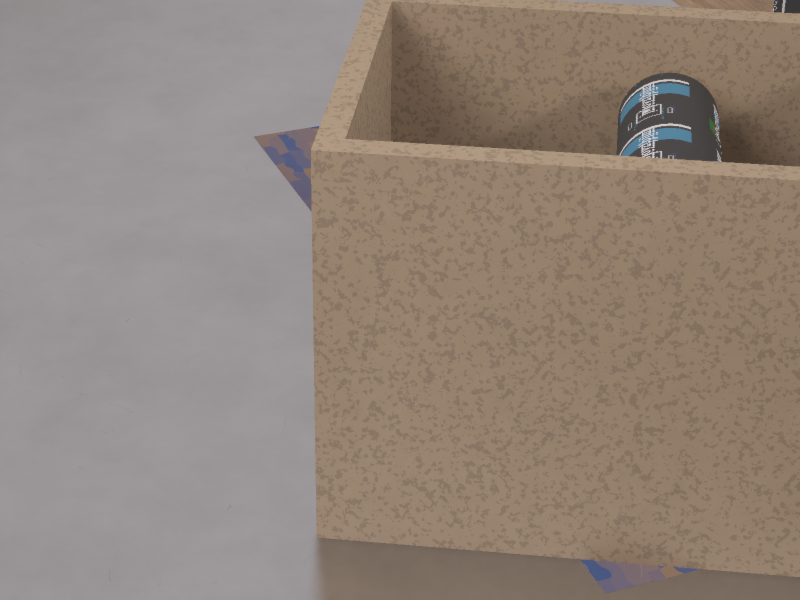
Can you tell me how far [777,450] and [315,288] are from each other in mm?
236

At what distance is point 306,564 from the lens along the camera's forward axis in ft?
3.22

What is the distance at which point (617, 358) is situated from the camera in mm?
926

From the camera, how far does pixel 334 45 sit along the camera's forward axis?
1.56 meters

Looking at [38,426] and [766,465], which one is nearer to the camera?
[766,465]

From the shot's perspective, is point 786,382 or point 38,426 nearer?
point 786,382

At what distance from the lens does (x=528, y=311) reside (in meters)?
0.92

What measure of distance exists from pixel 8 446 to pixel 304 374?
0.18 m

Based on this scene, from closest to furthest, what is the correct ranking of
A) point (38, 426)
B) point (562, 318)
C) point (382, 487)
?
point (562, 318) → point (382, 487) → point (38, 426)

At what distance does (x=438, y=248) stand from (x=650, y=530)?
0.614ft

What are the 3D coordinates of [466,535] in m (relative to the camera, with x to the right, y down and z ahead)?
(0.034, 0.119, 0.989)

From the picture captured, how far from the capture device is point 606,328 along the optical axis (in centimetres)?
91.9

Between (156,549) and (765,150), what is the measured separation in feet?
1.28

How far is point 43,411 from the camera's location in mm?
1100

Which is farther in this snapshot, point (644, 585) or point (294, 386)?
point (294, 386)

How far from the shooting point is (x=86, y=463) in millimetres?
1057

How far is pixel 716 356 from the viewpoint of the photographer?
91.9cm

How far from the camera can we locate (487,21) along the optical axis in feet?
3.44

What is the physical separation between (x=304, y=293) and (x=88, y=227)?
169 millimetres

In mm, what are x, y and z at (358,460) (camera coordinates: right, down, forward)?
(-21, 80, 974)

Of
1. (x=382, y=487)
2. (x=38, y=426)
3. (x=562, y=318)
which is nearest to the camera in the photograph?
(x=562, y=318)

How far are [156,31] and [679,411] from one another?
771 mm

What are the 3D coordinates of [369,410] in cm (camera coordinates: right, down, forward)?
(-1.5, 5.4, 95.8)
